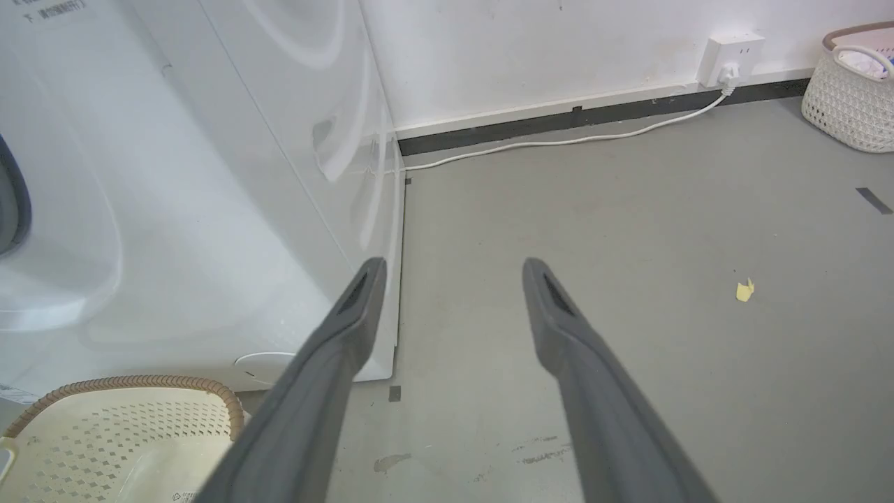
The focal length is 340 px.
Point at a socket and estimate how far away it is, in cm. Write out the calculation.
Position in the image: (730, 47)
Edges: (700, 63), (759, 56)
Apparent size = sqrt((759 - 700)^2 + (63 - 56)^2) = 59 px
Actual size ≈ 11.2 cm
Distance = focal length * actual size / apparent size = 340 * 11.2 / 59 = 64.5 cm
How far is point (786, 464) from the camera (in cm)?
34.1
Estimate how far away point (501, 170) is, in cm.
72.5
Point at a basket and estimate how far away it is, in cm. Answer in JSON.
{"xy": [122, 439], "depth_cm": 42.3}
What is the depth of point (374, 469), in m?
0.40
